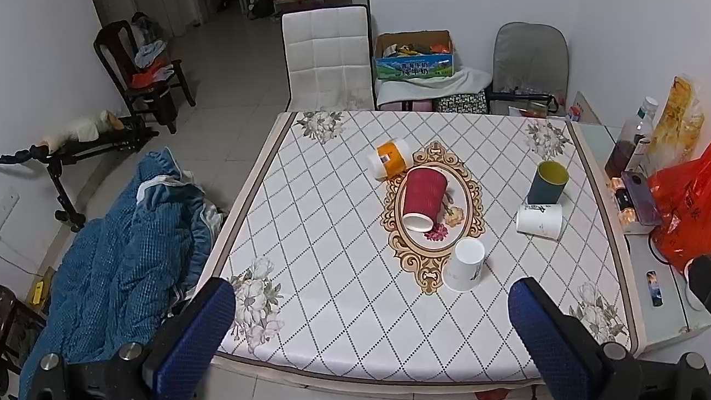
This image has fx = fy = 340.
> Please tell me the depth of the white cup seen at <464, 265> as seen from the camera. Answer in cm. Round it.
About 53 centimetres
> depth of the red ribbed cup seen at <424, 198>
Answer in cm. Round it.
About 66 centimetres
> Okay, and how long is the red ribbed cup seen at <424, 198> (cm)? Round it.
About 13 centimetres
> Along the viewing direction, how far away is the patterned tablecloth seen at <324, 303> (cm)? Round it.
About 58 centimetres
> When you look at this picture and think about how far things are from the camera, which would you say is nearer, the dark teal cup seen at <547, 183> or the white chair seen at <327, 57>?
The dark teal cup
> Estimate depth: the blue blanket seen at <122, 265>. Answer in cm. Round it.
About 92 centimetres
